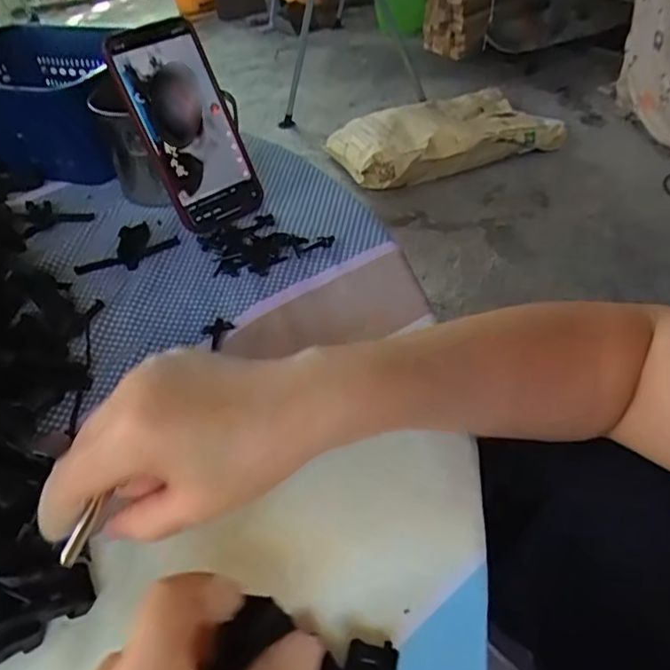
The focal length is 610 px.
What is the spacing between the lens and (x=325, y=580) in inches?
11.09

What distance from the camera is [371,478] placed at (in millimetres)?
316

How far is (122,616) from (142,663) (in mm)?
102

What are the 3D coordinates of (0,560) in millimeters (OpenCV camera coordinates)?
(-154, 104, 280)

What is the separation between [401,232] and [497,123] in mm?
703

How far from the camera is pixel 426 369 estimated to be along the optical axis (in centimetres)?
28.9

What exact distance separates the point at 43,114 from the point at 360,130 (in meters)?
1.773

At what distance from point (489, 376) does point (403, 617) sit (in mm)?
119

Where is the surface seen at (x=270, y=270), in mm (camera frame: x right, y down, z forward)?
(-49, -49, 456)

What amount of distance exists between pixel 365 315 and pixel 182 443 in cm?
20.1

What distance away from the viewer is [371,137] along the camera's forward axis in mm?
2203

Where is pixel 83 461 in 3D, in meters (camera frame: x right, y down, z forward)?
(-0.099, 0.050, 0.240)

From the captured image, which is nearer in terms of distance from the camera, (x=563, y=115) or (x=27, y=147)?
(x=27, y=147)

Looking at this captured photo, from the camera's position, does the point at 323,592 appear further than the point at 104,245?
No

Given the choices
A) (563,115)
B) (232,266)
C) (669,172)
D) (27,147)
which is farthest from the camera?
(563,115)

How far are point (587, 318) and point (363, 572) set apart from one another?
17.0cm

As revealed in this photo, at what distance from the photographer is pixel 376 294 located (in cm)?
42.0

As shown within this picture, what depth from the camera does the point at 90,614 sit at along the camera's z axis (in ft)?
0.907

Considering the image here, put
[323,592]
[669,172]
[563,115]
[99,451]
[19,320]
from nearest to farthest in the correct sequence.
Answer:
[99,451] → [323,592] → [19,320] → [669,172] → [563,115]

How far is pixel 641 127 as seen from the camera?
2315 millimetres

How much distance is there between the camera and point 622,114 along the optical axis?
2449 mm

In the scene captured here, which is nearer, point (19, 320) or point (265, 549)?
point (265, 549)

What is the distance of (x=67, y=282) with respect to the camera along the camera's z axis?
1.562 feet
